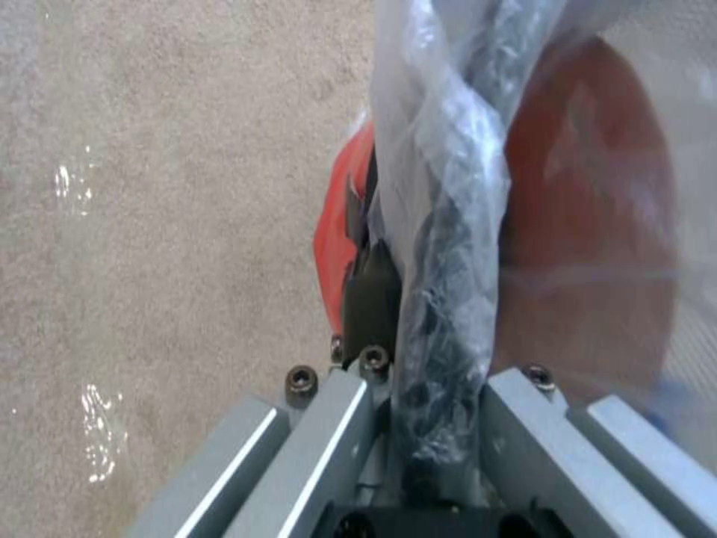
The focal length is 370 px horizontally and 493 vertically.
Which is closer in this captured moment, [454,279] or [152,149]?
[454,279]

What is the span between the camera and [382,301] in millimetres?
118

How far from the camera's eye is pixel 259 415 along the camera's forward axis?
0.274 ft

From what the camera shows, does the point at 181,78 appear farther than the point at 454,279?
Yes

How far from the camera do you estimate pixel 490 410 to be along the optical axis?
89 millimetres

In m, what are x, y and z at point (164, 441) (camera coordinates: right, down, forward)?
(-0.218, 0.149, 0.407)

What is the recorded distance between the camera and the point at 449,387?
3.50 inches

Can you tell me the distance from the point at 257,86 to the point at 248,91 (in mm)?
12

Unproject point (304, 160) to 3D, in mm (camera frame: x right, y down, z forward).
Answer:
(-67, -99, 457)

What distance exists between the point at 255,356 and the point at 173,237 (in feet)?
0.459

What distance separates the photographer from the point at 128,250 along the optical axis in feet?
1.344

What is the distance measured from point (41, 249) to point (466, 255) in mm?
479

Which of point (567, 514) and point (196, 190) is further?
point (196, 190)

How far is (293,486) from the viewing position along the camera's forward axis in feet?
0.224

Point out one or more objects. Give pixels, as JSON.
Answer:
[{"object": "trash bin", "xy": [590, 225]}]

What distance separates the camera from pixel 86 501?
388 mm

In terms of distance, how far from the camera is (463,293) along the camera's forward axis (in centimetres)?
8.8

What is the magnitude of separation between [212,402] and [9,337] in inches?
8.40
